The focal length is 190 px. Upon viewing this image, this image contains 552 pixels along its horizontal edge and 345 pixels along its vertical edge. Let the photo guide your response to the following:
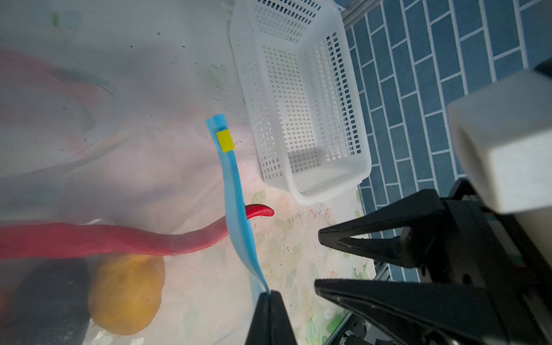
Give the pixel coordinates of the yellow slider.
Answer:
[225, 141]

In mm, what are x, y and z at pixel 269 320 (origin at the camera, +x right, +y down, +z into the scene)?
(0, 43, 68)

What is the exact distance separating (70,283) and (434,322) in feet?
1.00

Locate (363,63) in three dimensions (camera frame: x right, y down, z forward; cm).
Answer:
(28.5, -34.9, 58.0)

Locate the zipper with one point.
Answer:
[236,191]

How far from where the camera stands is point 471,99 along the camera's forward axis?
0.06m

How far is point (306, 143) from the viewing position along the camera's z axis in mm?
451

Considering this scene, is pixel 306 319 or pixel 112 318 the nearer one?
pixel 112 318

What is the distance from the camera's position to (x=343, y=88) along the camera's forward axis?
0.42 meters

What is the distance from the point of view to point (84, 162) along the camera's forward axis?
0.22 meters

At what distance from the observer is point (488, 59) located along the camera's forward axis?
406 millimetres

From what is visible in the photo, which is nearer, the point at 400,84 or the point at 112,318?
the point at 112,318

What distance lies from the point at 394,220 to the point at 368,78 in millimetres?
607

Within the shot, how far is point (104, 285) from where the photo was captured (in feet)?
0.71

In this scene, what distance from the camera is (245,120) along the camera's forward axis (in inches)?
14.21

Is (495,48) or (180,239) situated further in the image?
(495,48)

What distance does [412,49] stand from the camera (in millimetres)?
491

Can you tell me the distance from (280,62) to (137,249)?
42.3cm

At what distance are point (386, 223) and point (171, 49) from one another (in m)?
0.35
